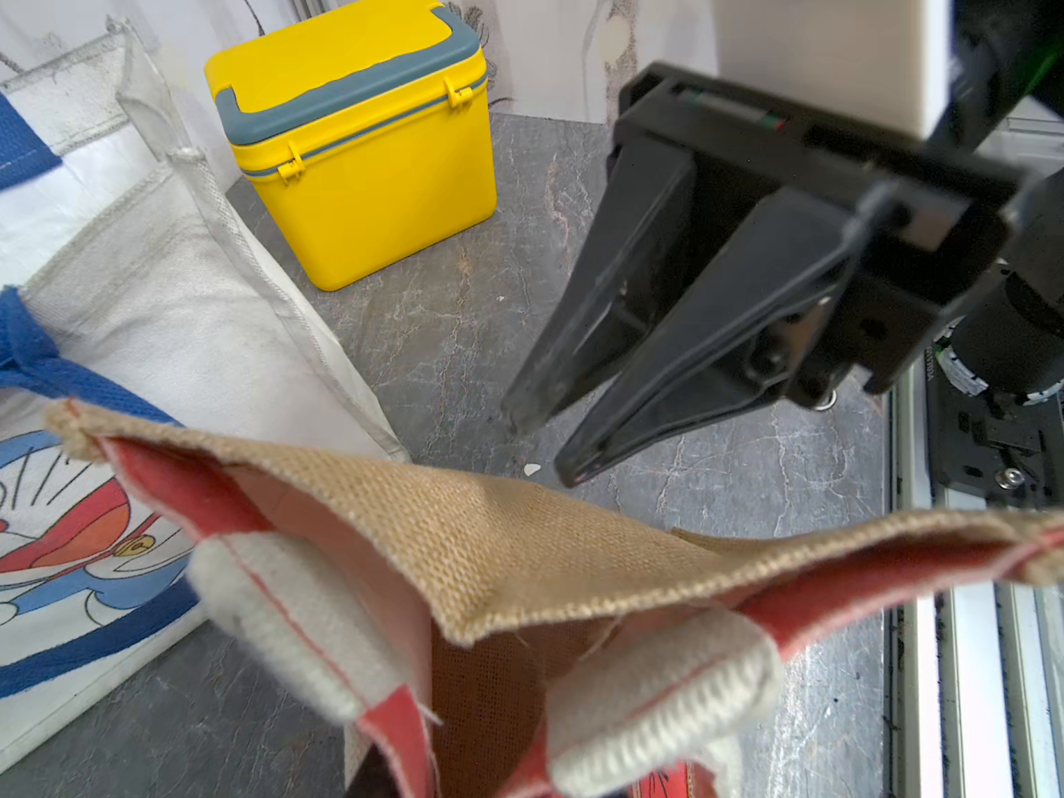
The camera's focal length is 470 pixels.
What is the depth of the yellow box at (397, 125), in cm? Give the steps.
Physical size ~ 19.0 cm
Opposite edges: (250, 181), (486, 92)
Apparent size = sqrt((486 - 250)**2 + (181 - 92)**2) = 252 px
Distance = focal length * physical size / apparent size = 470 * 19.0 / 252 = 35.4 cm
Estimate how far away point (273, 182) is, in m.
0.342
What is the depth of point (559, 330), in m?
0.115
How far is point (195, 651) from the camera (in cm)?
29.6
